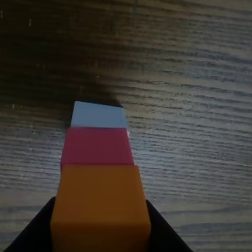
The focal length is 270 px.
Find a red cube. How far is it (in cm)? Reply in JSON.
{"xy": [95, 148], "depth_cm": 10.2}
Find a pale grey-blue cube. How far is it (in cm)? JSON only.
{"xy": [99, 114], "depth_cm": 13.1}
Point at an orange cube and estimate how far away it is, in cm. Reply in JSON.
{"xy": [100, 217], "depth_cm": 7.3}
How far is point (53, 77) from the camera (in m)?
0.13
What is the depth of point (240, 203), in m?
0.17
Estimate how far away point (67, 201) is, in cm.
7.7
